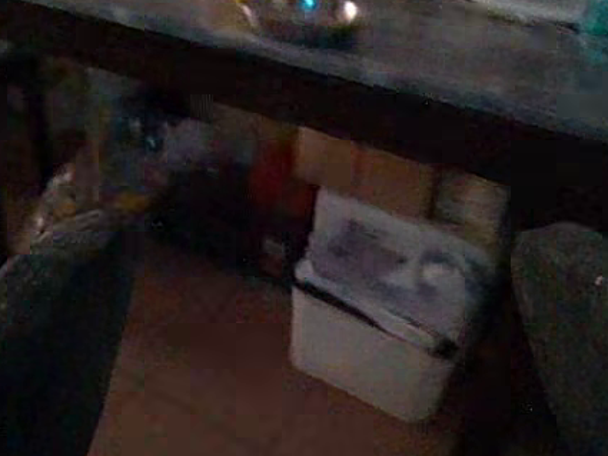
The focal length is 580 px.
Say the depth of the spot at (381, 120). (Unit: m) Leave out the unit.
0.599
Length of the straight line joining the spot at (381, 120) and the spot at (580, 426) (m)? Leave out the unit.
0.537
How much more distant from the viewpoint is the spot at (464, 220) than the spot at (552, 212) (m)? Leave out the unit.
0.567
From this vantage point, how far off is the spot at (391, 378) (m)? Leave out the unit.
1.056
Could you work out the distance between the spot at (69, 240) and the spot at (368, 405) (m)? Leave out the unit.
1.107
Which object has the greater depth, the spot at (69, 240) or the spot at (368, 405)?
spot at (368, 405)
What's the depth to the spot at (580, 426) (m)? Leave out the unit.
0.082
